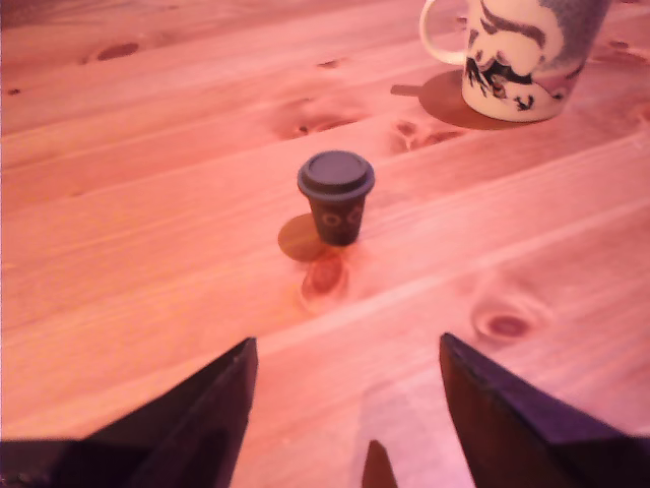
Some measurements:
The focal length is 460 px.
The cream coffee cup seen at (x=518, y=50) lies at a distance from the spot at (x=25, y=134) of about 13 in.
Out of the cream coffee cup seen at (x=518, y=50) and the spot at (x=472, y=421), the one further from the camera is the cream coffee cup seen at (x=518, y=50).
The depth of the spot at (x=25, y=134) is 13 in.
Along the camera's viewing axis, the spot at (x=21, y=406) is 7 in out.
